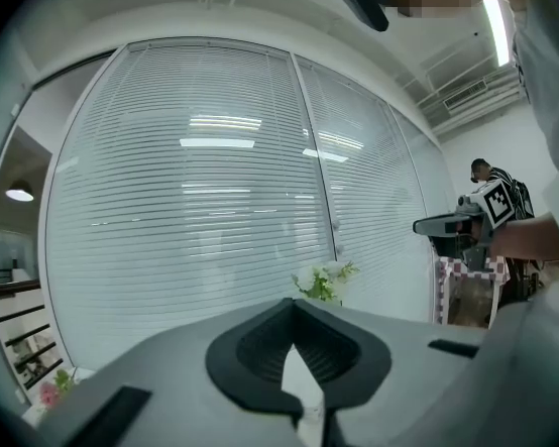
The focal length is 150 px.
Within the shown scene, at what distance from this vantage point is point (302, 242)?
54.2cm

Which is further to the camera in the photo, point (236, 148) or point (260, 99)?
point (260, 99)

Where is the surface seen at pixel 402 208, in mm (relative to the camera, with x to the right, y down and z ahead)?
(832, -109, 851)

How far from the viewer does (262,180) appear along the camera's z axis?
53.3 centimetres

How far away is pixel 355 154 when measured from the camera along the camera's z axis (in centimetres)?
74.7

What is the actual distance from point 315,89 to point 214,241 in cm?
102.4

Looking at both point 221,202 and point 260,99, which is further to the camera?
point 260,99

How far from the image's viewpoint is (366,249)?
654 mm

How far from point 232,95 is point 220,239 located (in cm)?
62.4

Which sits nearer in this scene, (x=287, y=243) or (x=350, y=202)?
(x=287, y=243)

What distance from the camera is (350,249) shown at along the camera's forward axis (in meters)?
0.614

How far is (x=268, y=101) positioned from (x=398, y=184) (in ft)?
3.219

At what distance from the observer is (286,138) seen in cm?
60.1

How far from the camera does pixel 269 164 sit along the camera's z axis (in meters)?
0.552

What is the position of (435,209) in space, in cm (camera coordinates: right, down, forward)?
(162.8, -16.2, 113.7)

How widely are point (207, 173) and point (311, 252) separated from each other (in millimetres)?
454

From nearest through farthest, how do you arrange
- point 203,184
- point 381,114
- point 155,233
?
point 155,233, point 203,184, point 381,114

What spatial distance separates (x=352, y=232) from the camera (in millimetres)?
634

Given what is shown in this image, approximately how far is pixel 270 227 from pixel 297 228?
98mm

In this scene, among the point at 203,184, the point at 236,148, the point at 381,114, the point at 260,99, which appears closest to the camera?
the point at 203,184

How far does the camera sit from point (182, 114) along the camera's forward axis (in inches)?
18.22

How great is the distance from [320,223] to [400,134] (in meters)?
1.438

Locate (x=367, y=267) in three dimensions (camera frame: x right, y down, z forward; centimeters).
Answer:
(41.9, 21.3, 63.9)
